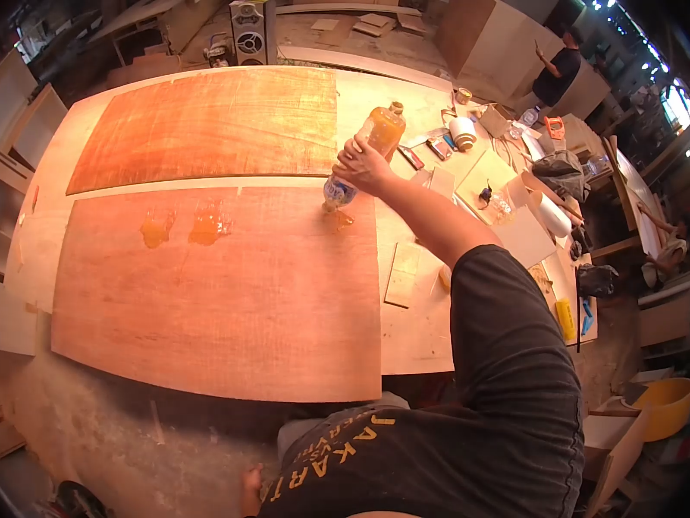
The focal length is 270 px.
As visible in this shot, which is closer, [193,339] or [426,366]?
[193,339]

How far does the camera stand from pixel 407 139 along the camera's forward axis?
0.891 meters

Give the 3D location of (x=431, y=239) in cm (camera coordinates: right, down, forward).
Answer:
(12.5, -2.8, 37.0)

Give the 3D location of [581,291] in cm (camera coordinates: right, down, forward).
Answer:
(104.1, 13.7, 81.2)

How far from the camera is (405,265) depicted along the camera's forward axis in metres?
0.757

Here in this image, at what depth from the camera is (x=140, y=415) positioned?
1037 millimetres

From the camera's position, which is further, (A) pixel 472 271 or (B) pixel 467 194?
(B) pixel 467 194

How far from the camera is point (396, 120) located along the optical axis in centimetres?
50.4

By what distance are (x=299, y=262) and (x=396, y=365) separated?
386mm

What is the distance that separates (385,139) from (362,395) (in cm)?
62.2

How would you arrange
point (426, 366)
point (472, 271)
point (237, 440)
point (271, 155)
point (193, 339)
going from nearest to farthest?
point (472, 271)
point (193, 339)
point (426, 366)
point (271, 155)
point (237, 440)

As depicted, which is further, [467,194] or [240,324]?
[467,194]

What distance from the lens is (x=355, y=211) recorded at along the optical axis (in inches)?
30.37

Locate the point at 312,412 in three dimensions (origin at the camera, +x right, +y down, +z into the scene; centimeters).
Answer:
(-12.3, 60.2, 91.6)

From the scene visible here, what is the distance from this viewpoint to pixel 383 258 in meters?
0.752

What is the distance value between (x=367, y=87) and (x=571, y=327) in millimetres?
1275

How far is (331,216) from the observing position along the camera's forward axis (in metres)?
0.751

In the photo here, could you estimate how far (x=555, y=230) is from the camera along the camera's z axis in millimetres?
802

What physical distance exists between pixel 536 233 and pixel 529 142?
986mm

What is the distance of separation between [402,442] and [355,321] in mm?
460

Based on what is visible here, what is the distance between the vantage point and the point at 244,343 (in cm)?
62.4

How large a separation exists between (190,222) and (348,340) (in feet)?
1.854

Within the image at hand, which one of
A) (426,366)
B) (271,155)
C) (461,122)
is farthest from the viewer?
(461,122)
